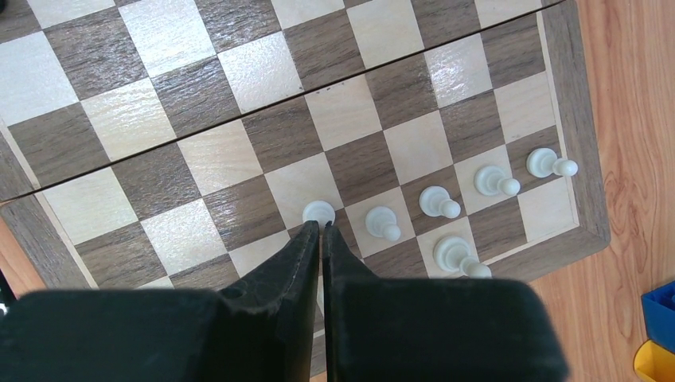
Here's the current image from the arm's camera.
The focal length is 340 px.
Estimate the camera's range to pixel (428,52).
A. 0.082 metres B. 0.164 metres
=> B
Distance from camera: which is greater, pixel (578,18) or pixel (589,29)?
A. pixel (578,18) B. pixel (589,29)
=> B
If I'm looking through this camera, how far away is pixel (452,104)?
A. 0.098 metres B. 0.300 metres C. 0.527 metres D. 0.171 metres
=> D
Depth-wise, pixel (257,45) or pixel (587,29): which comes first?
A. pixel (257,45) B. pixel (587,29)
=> A
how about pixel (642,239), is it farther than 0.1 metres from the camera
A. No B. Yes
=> B
